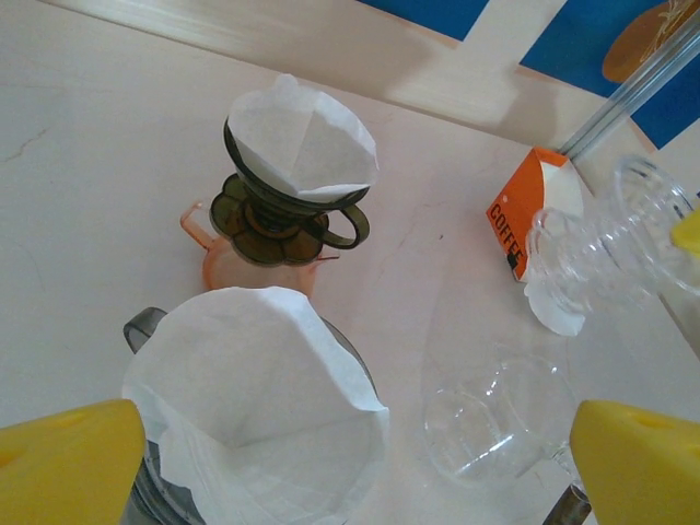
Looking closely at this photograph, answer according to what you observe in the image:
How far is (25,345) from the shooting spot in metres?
0.30

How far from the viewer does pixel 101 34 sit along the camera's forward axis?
52.4 centimetres

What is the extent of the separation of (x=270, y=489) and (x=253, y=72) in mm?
576

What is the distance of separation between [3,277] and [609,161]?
99.2 cm

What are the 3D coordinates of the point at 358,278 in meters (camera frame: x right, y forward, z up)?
(0.008, 0.473, -0.018)

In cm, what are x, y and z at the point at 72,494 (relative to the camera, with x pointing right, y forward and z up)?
(-4.7, 7.3, -4.0)

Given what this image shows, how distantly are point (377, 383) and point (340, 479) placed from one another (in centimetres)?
22.8

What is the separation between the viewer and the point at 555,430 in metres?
0.46

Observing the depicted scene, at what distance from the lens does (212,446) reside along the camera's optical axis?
0.20 meters

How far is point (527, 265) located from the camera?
1.857 feet

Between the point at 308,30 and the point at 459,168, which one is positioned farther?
the point at 459,168

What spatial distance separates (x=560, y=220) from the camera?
509 mm

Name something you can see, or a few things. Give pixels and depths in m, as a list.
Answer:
- grey dripper [140,325]: 0.180 m
- coffee filter [252,383]: 0.204 m

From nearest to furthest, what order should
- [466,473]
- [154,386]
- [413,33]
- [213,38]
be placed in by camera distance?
1. [154,386]
2. [466,473]
3. [213,38]
4. [413,33]

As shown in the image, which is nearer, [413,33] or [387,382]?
[387,382]

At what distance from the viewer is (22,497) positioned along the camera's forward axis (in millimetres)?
62

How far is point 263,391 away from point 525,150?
794mm

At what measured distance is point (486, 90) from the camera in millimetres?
767
